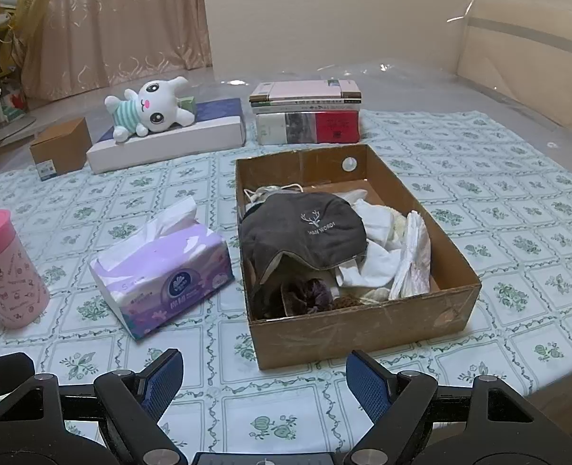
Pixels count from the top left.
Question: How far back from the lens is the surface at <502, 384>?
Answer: 7.5 cm

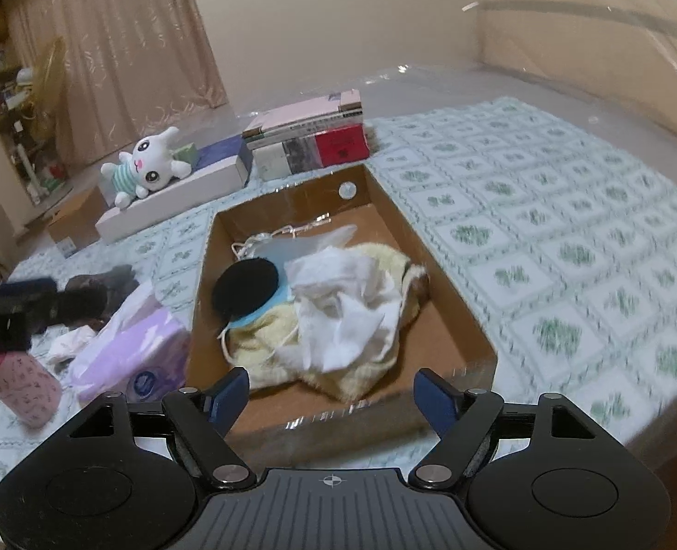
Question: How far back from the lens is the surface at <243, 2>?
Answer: 103.3 cm

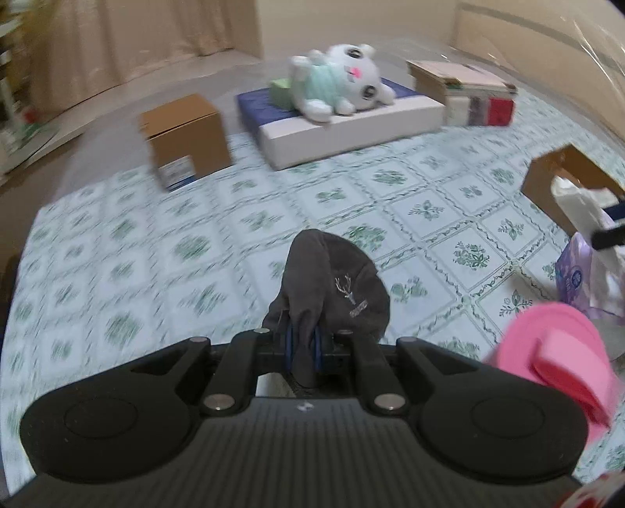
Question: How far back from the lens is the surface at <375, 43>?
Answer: 115.9 cm

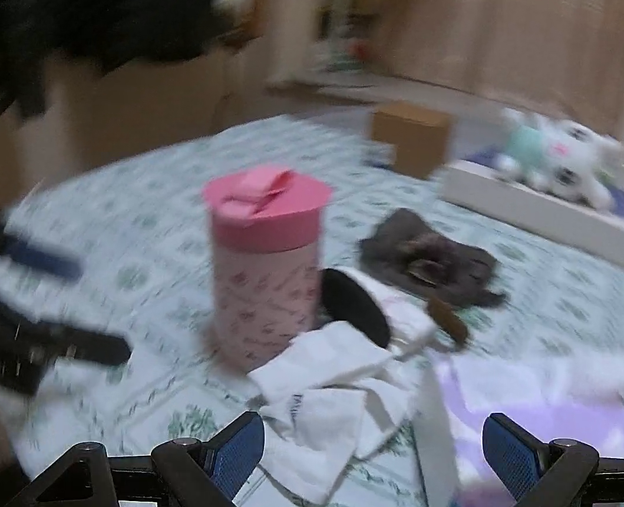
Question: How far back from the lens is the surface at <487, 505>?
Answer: 18.2 cm

